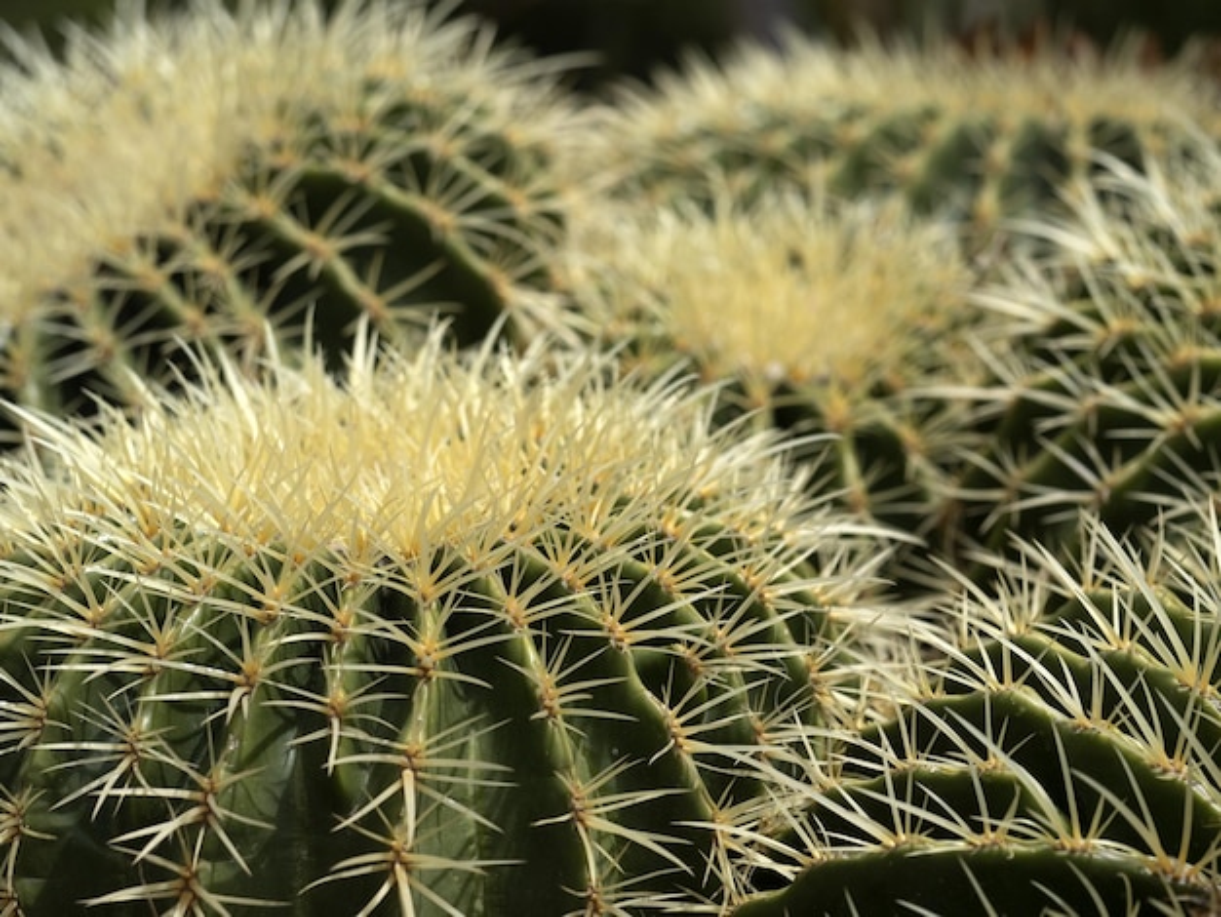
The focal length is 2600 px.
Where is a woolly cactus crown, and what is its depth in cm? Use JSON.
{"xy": [779, 287], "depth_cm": 126.7}
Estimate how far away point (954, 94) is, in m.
1.523
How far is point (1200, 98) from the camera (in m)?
1.509
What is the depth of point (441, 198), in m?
1.312
